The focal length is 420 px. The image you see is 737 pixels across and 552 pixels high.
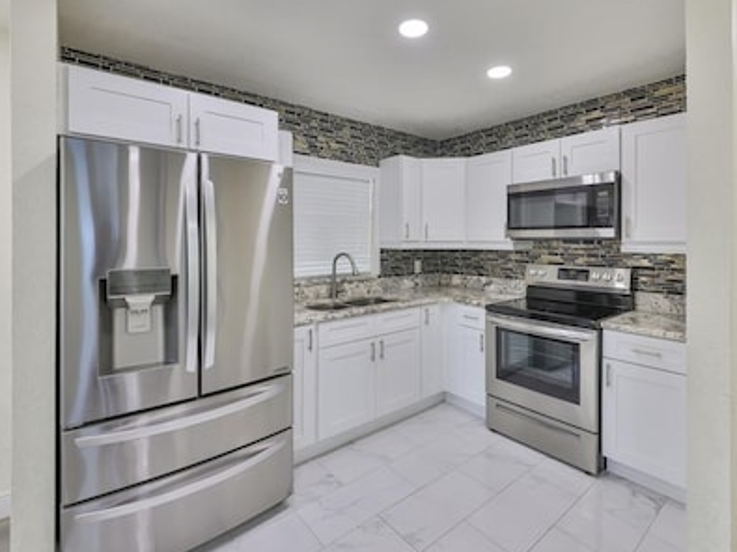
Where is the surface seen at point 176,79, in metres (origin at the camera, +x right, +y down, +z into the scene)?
(-1.21, -1.27, 2.63)

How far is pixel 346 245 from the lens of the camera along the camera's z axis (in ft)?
11.8

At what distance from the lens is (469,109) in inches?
125

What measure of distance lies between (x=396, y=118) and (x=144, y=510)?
3.04 m

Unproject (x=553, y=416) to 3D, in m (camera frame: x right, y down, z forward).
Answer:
(1.19, 0.87, 2.67)

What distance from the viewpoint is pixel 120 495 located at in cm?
184

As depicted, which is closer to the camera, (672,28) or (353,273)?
(672,28)

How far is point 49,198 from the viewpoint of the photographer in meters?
1.66

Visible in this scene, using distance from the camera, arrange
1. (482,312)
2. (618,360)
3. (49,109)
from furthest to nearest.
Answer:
(482,312) > (618,360) > (49,109)

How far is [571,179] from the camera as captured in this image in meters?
2.76

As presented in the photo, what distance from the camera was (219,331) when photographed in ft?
6.63

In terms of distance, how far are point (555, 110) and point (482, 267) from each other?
1508 mm

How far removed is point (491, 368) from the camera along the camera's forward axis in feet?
10.0

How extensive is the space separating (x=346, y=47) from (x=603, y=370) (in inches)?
92.4

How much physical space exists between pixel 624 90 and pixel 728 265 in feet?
6.45

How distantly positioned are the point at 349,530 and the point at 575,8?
2658 millimetres

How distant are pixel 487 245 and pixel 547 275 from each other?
0.54 metres

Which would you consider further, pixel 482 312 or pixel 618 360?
pixel 482 312

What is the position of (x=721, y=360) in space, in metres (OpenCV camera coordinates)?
(1.23, 0.29, 1.40)

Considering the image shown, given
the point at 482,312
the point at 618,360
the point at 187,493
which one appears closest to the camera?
the point at 187,493

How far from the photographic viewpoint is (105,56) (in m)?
2.36

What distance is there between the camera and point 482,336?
3.19m
